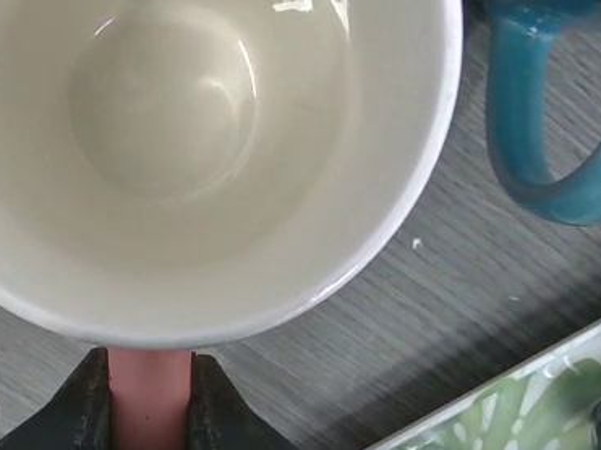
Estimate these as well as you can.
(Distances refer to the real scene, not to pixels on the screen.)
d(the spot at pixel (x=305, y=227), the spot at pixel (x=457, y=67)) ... 0.033 meters
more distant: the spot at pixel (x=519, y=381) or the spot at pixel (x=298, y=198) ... the spot at pixel (x=519, y=381)
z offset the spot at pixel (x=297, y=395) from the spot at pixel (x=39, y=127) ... 0.083 meters
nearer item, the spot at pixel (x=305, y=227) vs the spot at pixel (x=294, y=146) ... the spot at pixel (x=305, y=227)
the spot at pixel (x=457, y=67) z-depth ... 0.107 meters
